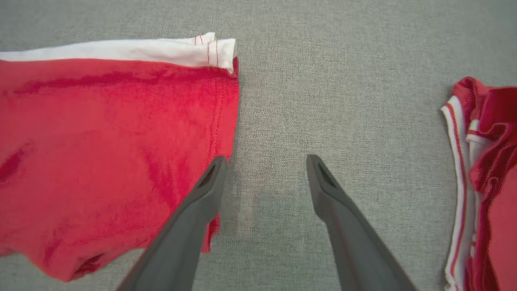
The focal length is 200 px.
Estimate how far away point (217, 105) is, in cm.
15.0
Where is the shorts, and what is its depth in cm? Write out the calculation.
Position in the image: (109, 153)
Edges: (119, 40), (119, 256)
Span in pixels = 256 - 40 = 216 px
True span ≈ 14.5 cm
Depth = focal length · true span / span in pixels = 200 · 14.5 / 216 = 13.4 cm
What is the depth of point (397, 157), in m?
0.155
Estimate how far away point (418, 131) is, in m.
0.160
